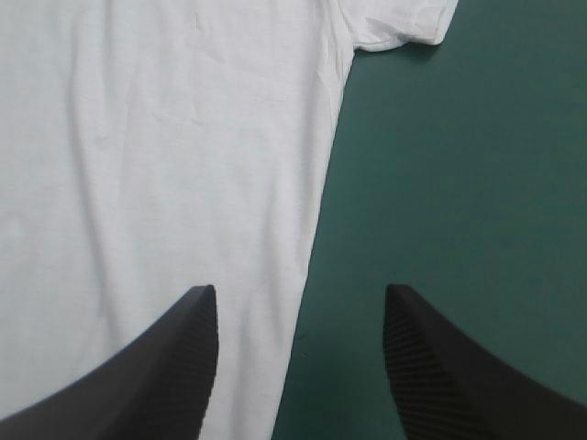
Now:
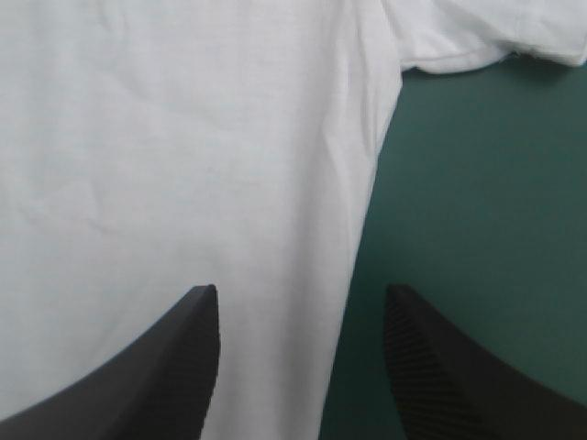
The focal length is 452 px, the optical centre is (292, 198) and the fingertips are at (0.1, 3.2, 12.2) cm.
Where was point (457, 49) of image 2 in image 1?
[378, 40]
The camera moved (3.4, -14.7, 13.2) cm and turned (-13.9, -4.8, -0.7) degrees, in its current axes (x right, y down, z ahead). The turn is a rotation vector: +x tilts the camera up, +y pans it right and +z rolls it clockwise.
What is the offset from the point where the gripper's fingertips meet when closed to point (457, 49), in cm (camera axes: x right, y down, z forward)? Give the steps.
In image 1: (378, 40)
Lens distortion: small
Corrected for the turn = (378, 40) rotated by (13.9, 4.8, 0.7) degrees = (435, -101)
Parallax in y = -101 - 49 = -150 px
Pixels from centre = -101 - 198 = -299 px
Depth = (focal length * move down - pixels from centre * move ahead) / parallax = (452 * (-14.7) - (-299) * 13.2) / (-150) = (-6644.4 - (-3946.8)) / (-150) = -2697.6 / (-150) = 18.0 cm
Right of the camera = (x - centre x) * depth / focal length = (457 - 292) * 18.0 / 452 = 6.6 cm
Down from the camera = (y - centre y) * depth / focal length = (49 - 198) * 18.0 / 452 = -5.9 cm
Offset = (right, down, depth) - fingertips = (6.6, -5.9, 18.0) - (0.1, 3.2, 12.2) = (6.5, -9.1, 5.8) cm
Would the fingertips close on that exact spot? no
